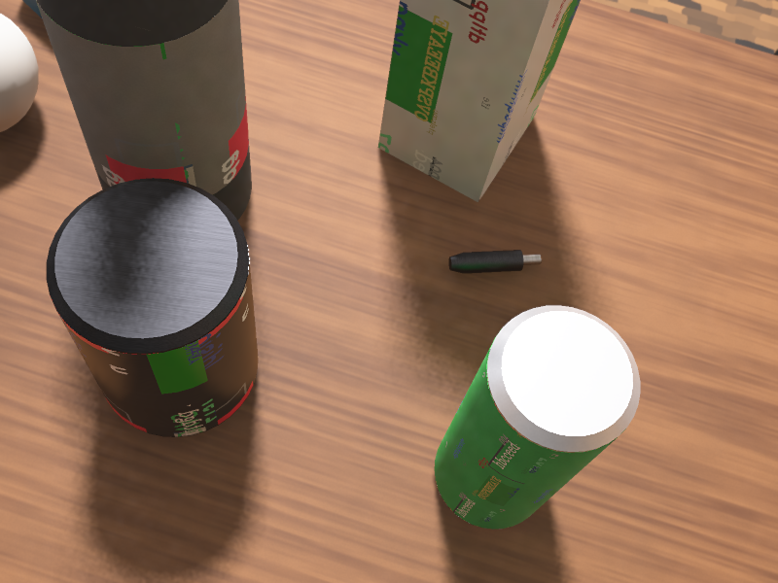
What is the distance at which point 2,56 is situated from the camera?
43.0 centimetres

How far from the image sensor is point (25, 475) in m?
0.398

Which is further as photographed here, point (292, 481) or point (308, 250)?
point (308, 250)

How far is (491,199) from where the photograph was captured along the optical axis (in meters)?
0.487

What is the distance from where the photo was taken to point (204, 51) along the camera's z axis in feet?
1.118

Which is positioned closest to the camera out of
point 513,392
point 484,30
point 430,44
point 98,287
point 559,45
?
point 513,392

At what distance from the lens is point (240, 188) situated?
0.447m

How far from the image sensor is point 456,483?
1.237ft

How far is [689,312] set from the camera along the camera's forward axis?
468 millimetres

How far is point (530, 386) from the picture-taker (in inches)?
11.66

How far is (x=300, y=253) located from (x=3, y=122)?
162 mm

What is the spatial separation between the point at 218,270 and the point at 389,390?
0.133 m

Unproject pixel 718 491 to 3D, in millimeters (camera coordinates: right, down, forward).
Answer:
(157, 96, 427)

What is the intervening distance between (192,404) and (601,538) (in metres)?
0.196

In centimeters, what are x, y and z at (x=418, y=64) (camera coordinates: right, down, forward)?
(1.4, -10.7, 42.1)

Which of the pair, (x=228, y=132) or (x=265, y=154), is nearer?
(x=228, y=132)

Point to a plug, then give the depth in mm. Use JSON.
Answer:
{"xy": [492, 261], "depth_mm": 458}

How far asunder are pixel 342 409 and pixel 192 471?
75 mm
